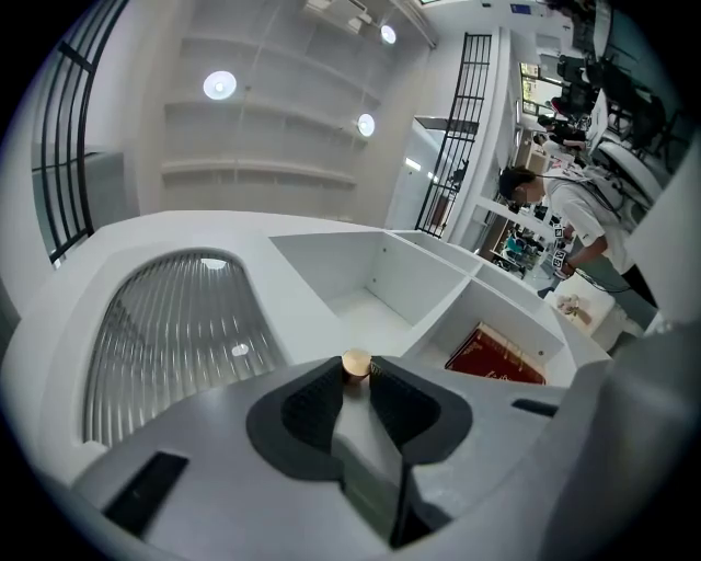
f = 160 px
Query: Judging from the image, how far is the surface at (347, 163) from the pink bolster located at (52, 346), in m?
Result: This image doesn't seem to have a pink bolster in it.
Query: Where in the image can you see a pale knob?
Result: (356, 366)
